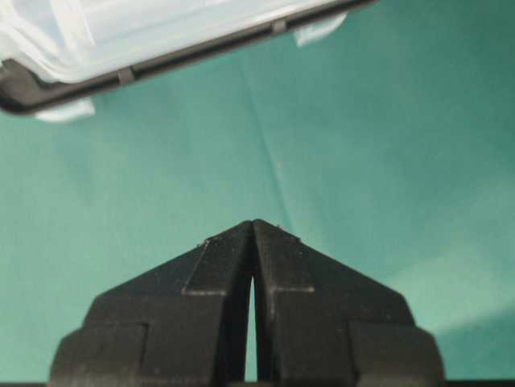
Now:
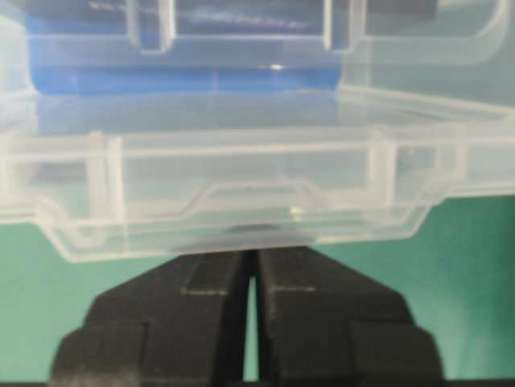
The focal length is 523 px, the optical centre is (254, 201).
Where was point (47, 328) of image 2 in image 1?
hidden
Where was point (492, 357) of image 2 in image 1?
out of view
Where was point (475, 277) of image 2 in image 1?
out of view
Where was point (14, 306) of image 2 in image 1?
[80, 294]
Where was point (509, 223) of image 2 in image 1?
out of view
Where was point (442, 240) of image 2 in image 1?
[490, 109]
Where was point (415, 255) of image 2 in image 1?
[466, 132]
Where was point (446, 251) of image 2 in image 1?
[499, 119]
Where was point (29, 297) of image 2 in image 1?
[92, 282]
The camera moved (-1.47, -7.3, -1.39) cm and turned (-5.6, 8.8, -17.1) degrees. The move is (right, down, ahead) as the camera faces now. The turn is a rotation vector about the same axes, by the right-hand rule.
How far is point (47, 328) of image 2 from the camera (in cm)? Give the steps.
In image 1: hidden, so can't triangulate
Depth ≈ 30.4 cm
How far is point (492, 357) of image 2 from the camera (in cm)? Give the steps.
In image 1: out of view, so can't triangulate
Depth ≈ 35.8 cm
